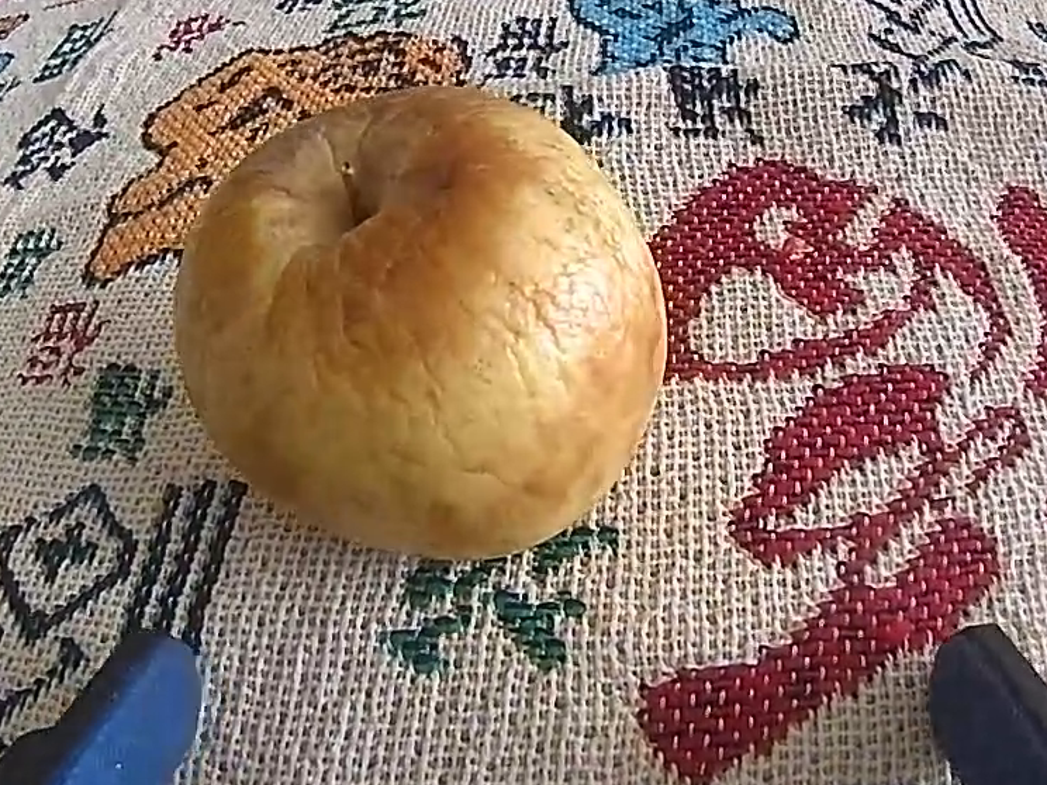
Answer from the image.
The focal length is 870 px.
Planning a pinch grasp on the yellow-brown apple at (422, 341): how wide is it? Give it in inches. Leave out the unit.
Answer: 2.4
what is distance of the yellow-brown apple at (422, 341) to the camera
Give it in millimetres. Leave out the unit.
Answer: 88
